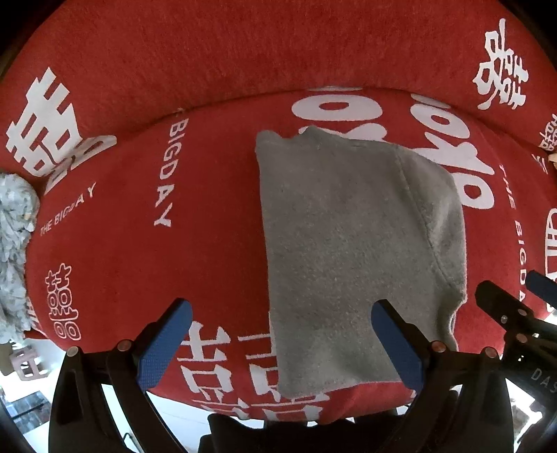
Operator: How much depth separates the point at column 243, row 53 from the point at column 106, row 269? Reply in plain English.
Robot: It's 92 mm farther away.
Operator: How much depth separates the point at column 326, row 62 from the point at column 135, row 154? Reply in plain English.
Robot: It's 103 mm farther away.
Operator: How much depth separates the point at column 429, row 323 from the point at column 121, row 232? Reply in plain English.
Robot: It's 117 mm farther away.
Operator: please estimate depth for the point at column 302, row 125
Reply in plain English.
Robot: It's about 281 mm away.
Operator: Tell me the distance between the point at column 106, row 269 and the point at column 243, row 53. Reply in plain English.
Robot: Around 399 mm.
